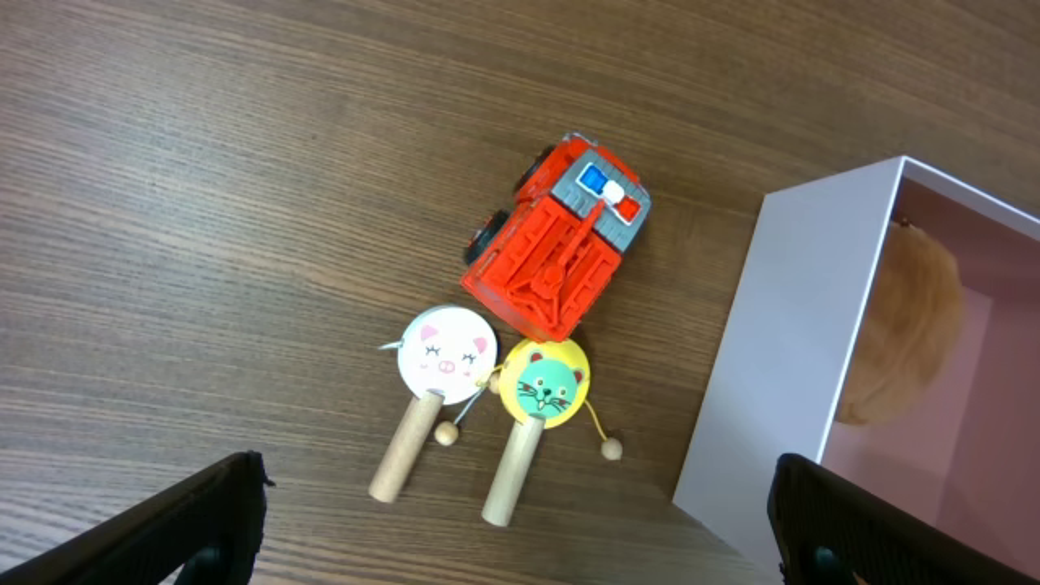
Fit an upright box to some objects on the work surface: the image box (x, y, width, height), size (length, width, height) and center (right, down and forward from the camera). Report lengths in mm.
- red toy truck: [462, 133, 188, 208], [84, 54, 73], [12, -23, 249] mm
- wooden rattle drum: [369, 306, 128, 196], [99, 48, 21], [-53, 50, 261] mm

